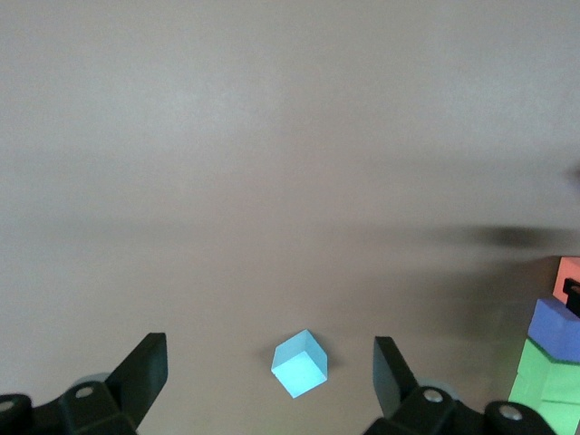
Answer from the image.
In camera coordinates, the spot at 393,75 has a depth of 45.8 cm.
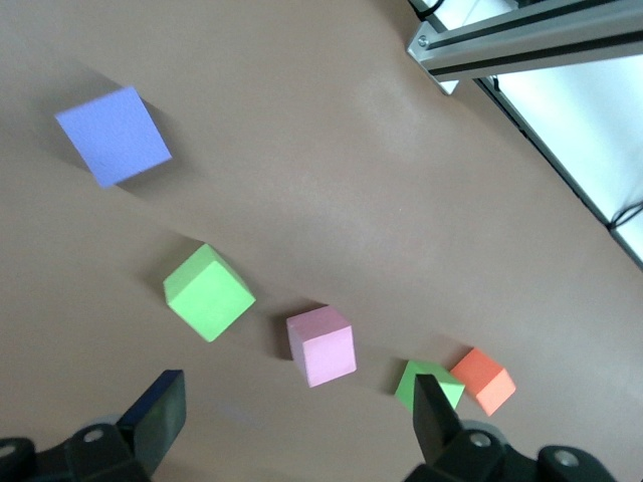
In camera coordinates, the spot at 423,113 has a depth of 47.4 cm.
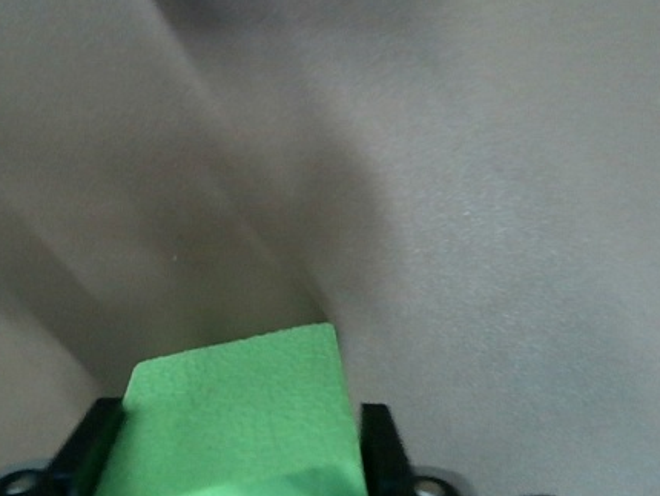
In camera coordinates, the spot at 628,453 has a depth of 20.4 cm.
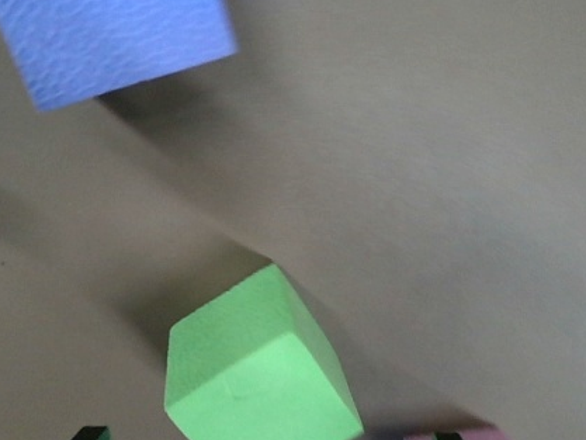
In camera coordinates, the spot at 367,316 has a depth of 27.3 cm.
